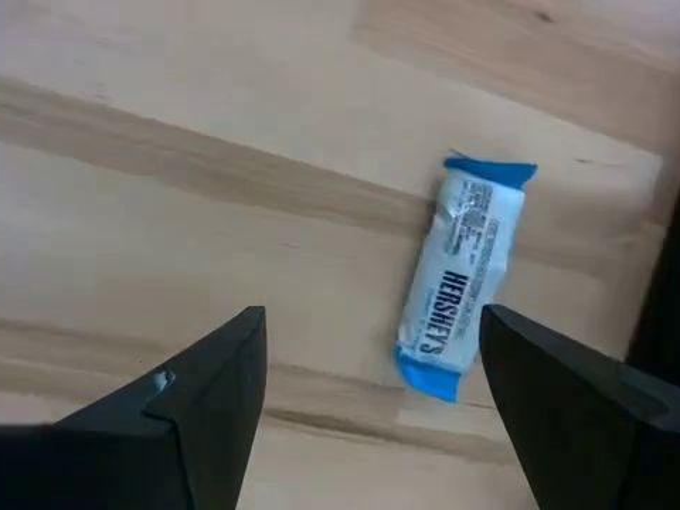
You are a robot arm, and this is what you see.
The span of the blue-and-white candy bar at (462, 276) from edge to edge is 3 cm.
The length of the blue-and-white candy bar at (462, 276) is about 9 cm.
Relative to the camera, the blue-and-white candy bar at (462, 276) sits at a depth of 17 cm.
